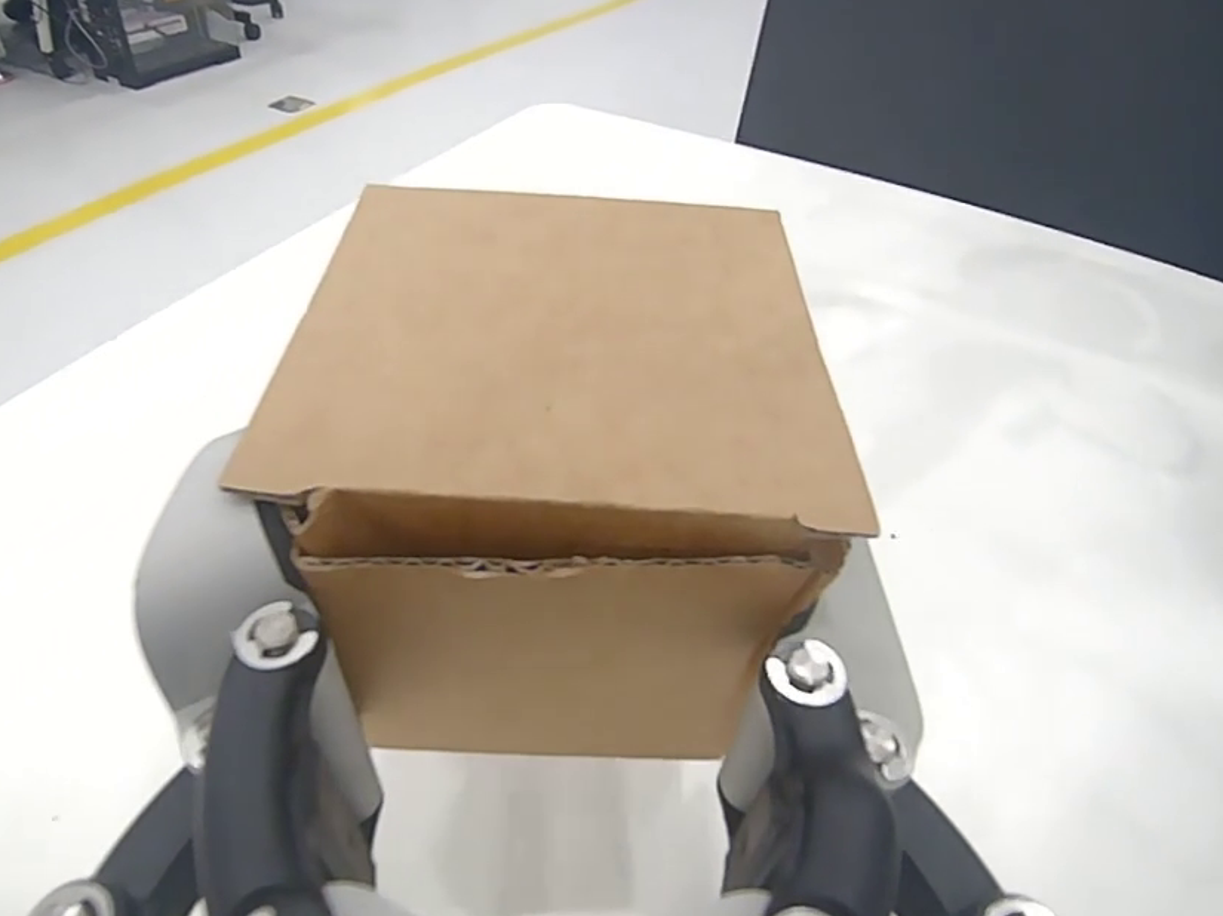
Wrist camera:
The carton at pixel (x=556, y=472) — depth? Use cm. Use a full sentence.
In this image, the depth of the carton at pixel (x=556, y=472) is roughly 9.4 centimetres.

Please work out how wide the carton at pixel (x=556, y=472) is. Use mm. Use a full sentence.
The carton at pixel (x=556, y=472) is roughly 85 millimetres across.

